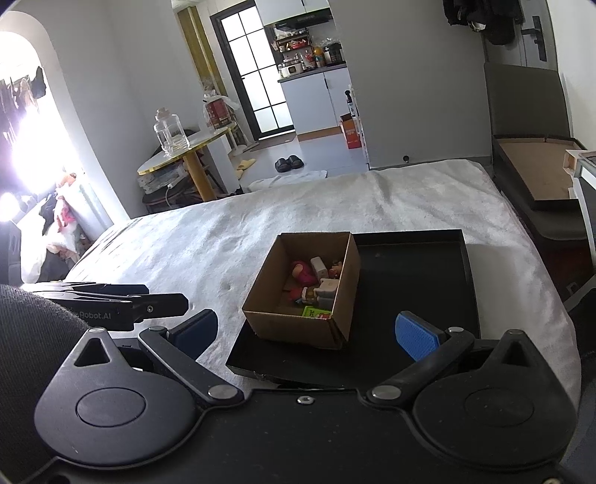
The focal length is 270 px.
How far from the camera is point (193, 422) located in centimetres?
4.4

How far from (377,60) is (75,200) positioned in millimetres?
2427

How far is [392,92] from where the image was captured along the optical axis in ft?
4.505

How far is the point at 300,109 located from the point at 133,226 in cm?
210.7

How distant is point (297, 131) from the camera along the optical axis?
2777mm

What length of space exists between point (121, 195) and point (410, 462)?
1.902m

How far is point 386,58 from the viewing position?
125.0 cm

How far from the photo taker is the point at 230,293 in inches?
22.21

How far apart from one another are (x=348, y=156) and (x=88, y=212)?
217.8cm

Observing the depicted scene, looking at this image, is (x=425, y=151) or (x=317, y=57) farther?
(x=317, y=57)

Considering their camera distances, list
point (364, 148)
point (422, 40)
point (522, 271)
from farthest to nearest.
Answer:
point (364, 148) → point (422, 40) → point (522, 271)

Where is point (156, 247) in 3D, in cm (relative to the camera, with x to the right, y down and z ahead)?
(-52.0, 1.7, 86.7)

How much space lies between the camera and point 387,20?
43.13 inches

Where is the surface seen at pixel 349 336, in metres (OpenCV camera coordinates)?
(0.069, 0.147, 0.411)

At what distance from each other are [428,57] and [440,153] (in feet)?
2.031

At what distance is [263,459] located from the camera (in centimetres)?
3.7

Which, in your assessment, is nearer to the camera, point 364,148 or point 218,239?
point 218,239

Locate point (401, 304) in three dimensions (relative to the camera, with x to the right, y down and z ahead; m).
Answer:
(0.157, 0.102, 0.430)

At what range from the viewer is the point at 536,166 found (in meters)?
0.569

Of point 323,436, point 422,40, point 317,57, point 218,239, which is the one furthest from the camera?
point 317,57

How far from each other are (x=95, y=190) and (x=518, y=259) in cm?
213.0

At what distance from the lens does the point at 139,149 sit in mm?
1596

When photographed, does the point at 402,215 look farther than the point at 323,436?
Yes
